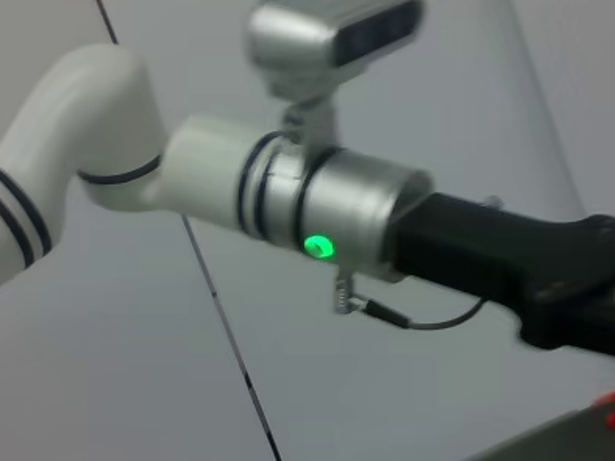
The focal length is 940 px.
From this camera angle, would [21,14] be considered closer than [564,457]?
No

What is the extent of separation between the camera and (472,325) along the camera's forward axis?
0.87 meters

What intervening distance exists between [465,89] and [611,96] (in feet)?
0.43

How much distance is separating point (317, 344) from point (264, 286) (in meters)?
0.07

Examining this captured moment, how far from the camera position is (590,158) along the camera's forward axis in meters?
0.81

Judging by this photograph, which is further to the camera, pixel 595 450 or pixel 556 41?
pixel 556 41

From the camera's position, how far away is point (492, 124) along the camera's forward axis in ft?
2.81

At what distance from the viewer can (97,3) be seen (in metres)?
0.79

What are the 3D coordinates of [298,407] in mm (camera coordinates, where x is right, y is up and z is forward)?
(-8, -158, 839)

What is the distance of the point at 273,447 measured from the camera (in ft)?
2.74

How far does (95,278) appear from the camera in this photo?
801mm

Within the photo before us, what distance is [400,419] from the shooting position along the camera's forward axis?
2.817 feet

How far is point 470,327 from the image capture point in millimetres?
866

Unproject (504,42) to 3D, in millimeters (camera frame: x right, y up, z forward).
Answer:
(173, 164, 847)

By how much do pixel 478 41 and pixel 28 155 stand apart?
1.582 feet

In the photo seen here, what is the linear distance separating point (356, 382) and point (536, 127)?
27.9 centimetres

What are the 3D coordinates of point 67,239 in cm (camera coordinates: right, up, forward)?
(-20.2, -0.8, 79.6)

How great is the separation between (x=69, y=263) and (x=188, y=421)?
17.0 cm

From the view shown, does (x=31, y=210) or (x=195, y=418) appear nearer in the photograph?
(x=31, y=210)

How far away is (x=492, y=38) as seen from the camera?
84.7 cm

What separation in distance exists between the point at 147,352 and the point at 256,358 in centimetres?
9.6
